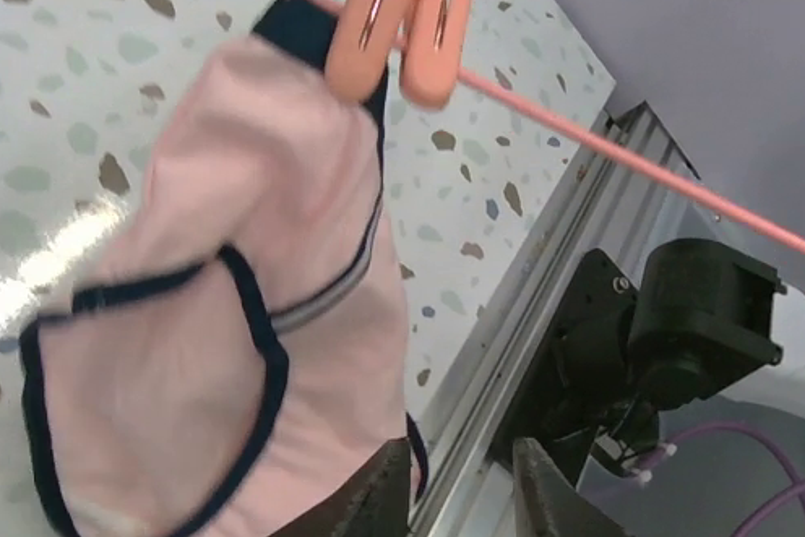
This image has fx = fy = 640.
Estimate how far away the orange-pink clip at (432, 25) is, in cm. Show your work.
Physical size ≈ 1.4 cm
Opposite edges: (410, 21), (464, 31)
Size in the image = √((464 - 410)² + (31 - 21)²) = 55 px
Distance from the camera = focal length · physical size / size in the image = 640 · 1.4 / 55 = 16.3 cm
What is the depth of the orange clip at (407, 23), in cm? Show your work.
Physical size ≈ 3.2 cm
Opposite edges: (342, 12), (463, 34)
Size in the image = √((463 - 342)² + (34 - 12)²) = 123 px
Distance from the camera = focal length · physical size / size in the image = 640 · 3.2 / 123 = 16.7 cm
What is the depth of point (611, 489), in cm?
46.2
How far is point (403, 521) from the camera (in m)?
0.134
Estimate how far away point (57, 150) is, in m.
0.284
